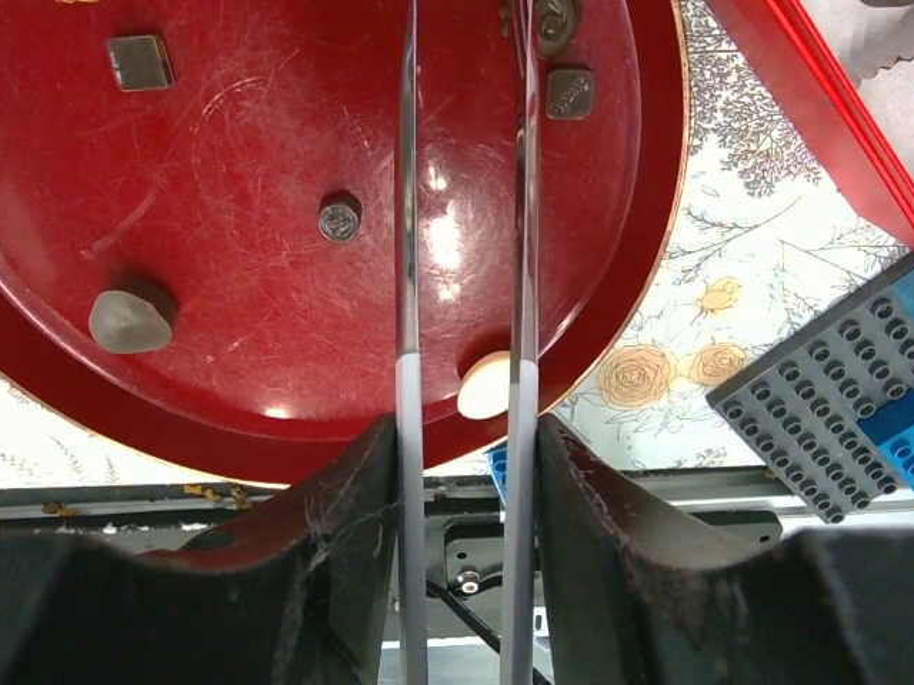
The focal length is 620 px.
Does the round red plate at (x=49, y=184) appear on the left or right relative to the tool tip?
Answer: Left.
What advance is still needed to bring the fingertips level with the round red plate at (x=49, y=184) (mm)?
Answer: Approx. 123 mm.
